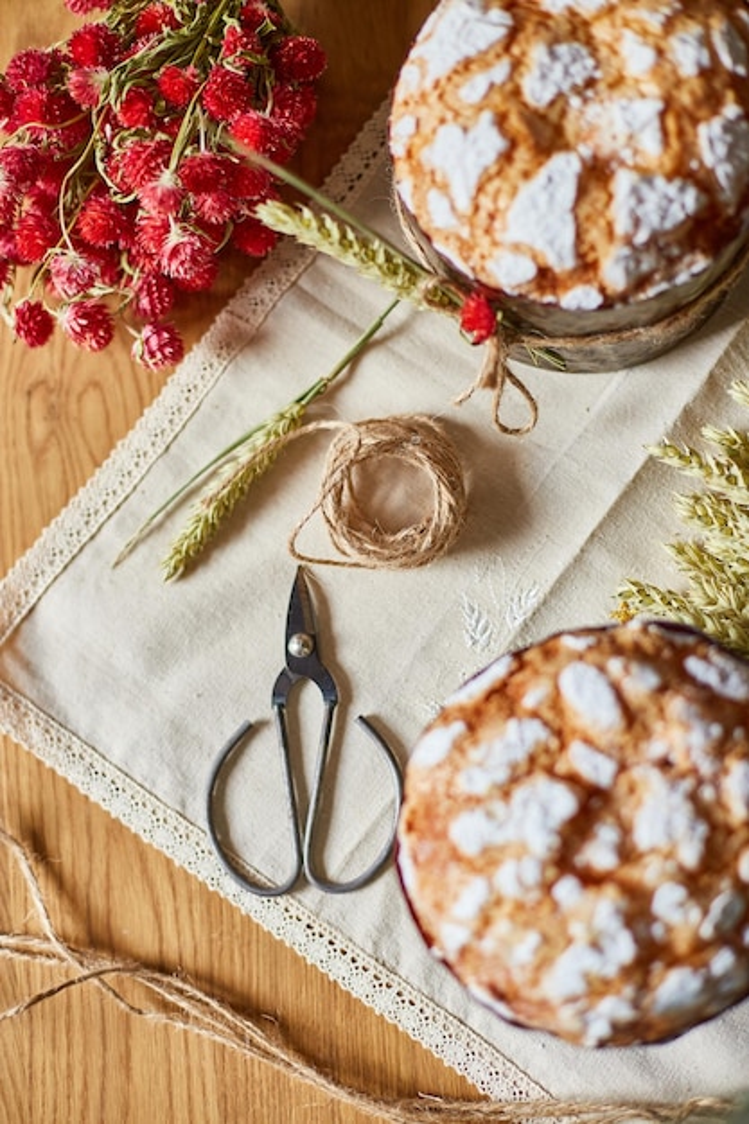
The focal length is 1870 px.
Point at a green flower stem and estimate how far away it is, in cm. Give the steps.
Position in the image: (254, 447)
Opposite edges: (114, 562), (397, 304)
Span in the image = √((397 − 114)² + (562 − 304)²) = 383 px
Physical span ≈ 20.2 cm
Distance from the camera = focal length × physical span ÷ span in the image = 1870 × 20.2 ÷ 383 = 98.6 cm
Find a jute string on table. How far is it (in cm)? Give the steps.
Position in the image: (354, 512)
Opposite edges: (327, 564), (442, 428)
Span in the image = √((442 − 327)² + (564 − 428)²) = 178 px
Physical span ≈ 9.2 cm
Distance from the camera = focal length × physical span ÷ span in the image = 1870 × 9.2 ÷ 178 = 96.7 cm
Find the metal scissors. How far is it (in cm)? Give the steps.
Position in the image: (279, 701)
Opposite edges: (300, 568), (311, 884)
Span in the image = √((311 − 300)² + (884 − 568)²) = 316 px
Physical span ≈ 16.5 cm
Distance from the camera = focal length × physical span ÷ span in the image = 1870 × 16.5 ÷ 316 = 97.6 cm
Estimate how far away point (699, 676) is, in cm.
81.5
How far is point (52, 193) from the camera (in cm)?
95.9
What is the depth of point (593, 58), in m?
0.841
